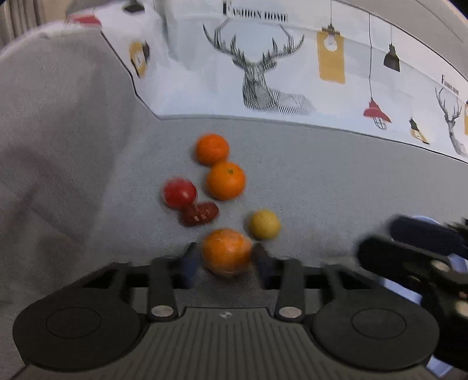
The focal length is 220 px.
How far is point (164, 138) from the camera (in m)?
0.26
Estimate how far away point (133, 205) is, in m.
0.20
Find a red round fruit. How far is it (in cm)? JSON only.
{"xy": [179, 193], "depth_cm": 19.2}
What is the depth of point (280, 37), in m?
0.32
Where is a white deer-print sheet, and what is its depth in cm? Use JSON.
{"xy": [263, 73], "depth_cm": 33.9}
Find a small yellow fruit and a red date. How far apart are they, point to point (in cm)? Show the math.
Small yellow fruit: at (265, 224), depth: about 18.2 cm
Red date: at (200, 214), depth: about 18.9 cm
Offset in the image plane: about 5.6 cm
Depth offset = 18.9 - 18.2 = 0.7 cm
Distance = sqrt(offset in the image plane^2 + depth offset^2) = sqrt(5.6^2 + 0.7^2) = 5.6 cm
